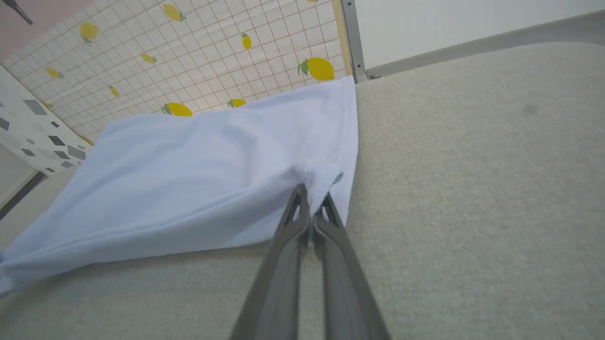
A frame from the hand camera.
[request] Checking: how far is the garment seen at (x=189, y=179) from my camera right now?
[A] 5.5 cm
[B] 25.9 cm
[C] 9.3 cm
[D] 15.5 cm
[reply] [B]
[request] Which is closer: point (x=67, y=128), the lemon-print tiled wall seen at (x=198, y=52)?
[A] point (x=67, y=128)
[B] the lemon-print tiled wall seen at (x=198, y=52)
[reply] [B]
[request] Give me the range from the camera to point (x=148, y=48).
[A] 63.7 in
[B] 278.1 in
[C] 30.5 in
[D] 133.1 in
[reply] [C]
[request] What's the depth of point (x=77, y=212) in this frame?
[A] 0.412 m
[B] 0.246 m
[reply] [B]
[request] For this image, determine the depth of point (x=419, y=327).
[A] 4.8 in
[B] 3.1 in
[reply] [A]
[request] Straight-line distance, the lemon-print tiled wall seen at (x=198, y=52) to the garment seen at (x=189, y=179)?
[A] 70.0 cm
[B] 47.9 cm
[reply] [A]
